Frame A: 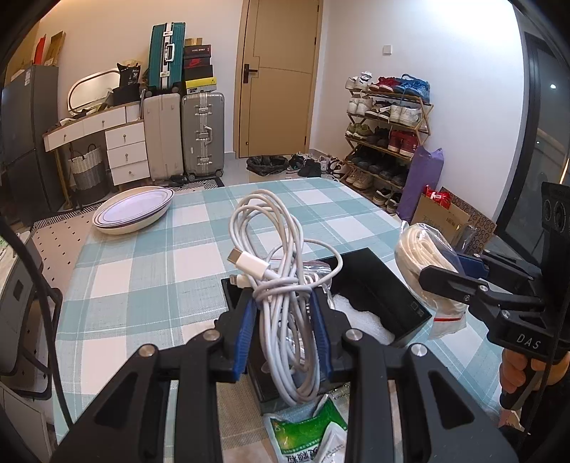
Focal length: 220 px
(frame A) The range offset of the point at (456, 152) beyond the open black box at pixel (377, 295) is eighty centimetres.
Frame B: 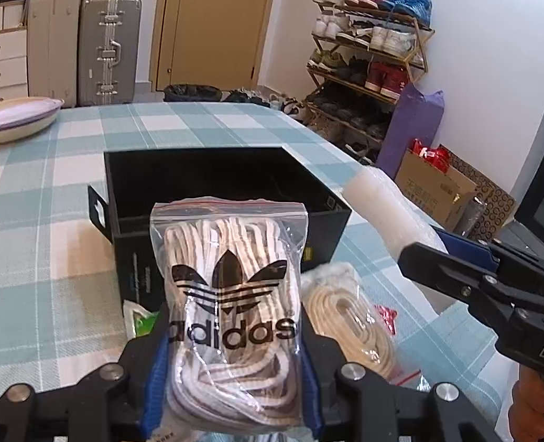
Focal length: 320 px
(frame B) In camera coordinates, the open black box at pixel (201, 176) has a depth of thirty centimetres.
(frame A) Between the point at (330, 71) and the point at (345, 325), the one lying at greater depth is the point at (330, 71).
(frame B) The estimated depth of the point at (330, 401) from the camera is seven centimetres.
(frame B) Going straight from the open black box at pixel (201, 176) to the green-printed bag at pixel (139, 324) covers sixteen centimetres.
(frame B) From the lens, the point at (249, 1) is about two hundred fifteen centimetres away.
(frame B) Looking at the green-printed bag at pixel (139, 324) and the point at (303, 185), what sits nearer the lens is the green-printed bag at pixel (139, 324).
